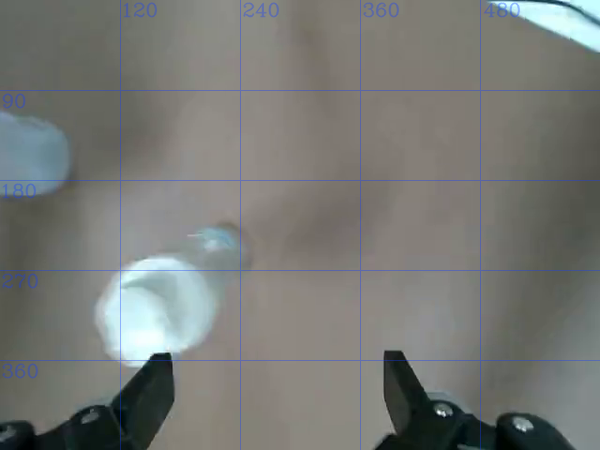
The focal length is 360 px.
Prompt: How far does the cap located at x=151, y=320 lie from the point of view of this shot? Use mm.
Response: 241

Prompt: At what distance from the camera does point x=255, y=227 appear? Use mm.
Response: 440

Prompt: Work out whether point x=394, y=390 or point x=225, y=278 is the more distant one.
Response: point x=225, y=278

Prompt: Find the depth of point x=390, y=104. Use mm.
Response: 433

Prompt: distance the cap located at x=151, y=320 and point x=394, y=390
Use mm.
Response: 180

